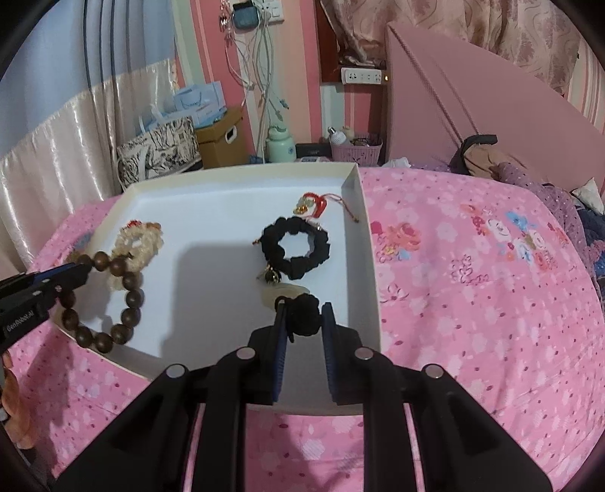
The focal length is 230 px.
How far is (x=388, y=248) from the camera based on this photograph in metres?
0.210

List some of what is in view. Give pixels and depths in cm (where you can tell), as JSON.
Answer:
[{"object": "pink floral bedspread", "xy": [473, 265], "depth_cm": 17.9}, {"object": "pale disc", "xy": [284, 293]}, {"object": "red charm", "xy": [312, 202], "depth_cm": 24.9}, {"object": "pink headboard", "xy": [473, 98], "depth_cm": 55.3}, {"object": "black knotted cord ornament", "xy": [304, 314]}, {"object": "black scrunchie bracelet", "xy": [297, 246]}]

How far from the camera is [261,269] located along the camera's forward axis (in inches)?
8.13

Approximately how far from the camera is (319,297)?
0.609 feet

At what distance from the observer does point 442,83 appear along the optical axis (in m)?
0.546

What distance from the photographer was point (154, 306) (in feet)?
0.613

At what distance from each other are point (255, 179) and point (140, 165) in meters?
0.431

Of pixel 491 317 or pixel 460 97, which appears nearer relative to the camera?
pixel 491 317

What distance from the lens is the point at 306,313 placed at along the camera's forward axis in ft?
0.360

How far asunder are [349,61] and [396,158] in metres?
0.408

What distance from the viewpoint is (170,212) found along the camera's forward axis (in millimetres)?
273

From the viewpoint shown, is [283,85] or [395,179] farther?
[283,85]

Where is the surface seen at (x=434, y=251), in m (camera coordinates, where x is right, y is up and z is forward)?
(0.124, -0.003, 0.196)

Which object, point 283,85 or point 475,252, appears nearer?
point 475,252

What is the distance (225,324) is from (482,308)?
219 mm

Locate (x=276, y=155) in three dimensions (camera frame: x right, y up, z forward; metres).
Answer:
(-0.104, 0.360, 0.850)

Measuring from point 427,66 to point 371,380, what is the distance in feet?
2.925

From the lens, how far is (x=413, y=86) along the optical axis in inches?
22.60
